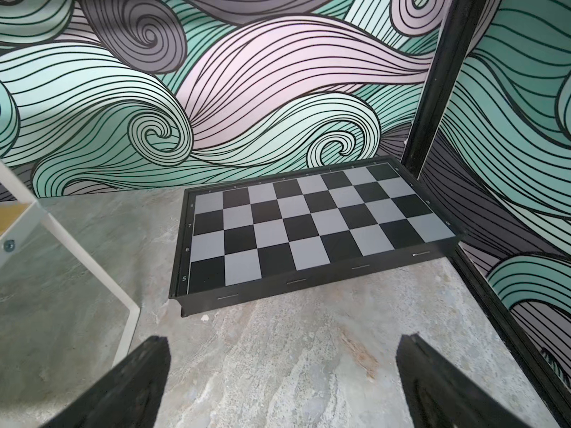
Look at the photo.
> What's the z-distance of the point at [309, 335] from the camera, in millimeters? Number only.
257
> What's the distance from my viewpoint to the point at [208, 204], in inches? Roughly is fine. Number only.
14
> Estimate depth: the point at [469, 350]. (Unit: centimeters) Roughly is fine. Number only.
25
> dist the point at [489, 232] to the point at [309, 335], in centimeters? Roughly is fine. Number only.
28
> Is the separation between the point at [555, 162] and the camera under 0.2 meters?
No
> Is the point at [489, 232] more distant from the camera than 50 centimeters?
No
